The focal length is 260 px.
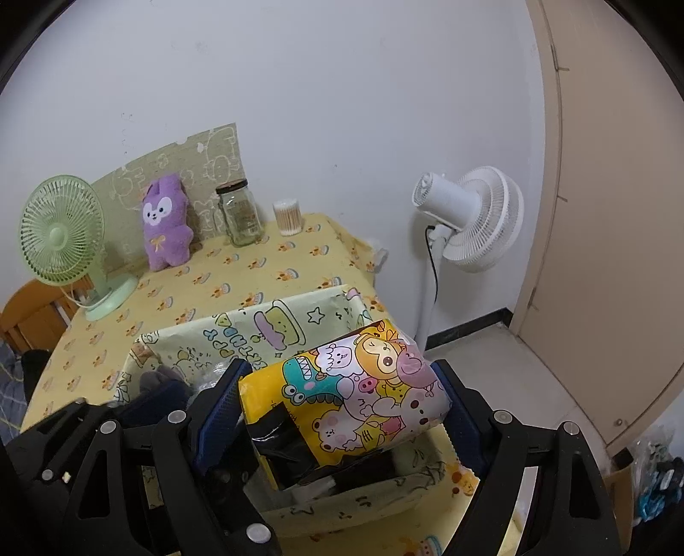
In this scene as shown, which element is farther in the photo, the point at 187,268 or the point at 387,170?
the point at 387,170

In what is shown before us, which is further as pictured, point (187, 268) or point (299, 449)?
point (187, 268)

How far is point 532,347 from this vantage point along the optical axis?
102.2cm

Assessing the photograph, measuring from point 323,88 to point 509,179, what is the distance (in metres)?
0.497

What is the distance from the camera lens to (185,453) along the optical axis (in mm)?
57

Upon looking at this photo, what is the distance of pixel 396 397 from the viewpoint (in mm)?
89

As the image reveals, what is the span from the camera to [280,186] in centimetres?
60.7

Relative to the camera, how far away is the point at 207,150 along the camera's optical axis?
506 mm

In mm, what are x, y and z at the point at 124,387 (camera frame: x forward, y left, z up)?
(136, 158, -69)

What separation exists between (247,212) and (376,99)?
0.431m

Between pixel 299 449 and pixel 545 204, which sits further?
pixel 545 204

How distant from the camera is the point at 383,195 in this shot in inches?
27.04

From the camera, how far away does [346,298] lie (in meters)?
0.199

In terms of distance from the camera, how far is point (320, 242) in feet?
1.667

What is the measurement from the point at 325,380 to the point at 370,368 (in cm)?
1.8

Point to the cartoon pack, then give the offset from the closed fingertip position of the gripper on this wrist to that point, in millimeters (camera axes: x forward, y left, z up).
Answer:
(364,394), offset (-37, -8, -1)

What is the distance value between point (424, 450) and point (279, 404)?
68mm

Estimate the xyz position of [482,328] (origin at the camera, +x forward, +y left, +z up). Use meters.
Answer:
(1.189, -0.718, -0.175)
